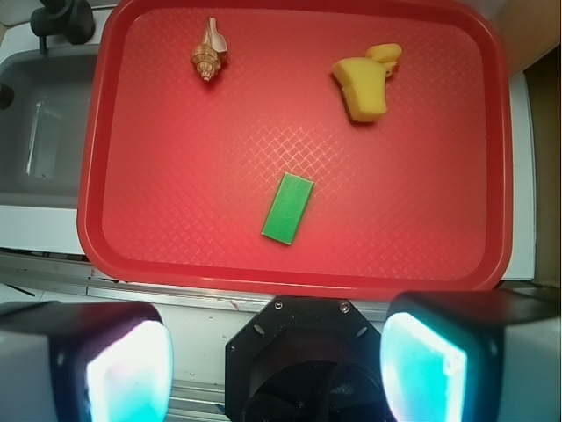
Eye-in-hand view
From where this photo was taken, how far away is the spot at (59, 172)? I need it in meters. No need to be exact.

Roughly 0.29 m

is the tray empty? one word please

no

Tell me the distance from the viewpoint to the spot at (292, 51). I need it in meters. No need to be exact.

Roughly 0.28 m

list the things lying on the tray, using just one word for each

shell, block, toy

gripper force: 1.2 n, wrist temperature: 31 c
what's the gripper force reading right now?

it's 1.2 n

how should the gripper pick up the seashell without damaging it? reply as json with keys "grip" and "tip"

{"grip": "gentle", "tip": "close slowly around the widest part and avoid squeezing the thin edges"}

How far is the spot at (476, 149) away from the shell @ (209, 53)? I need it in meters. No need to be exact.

Roughly 0.27 m

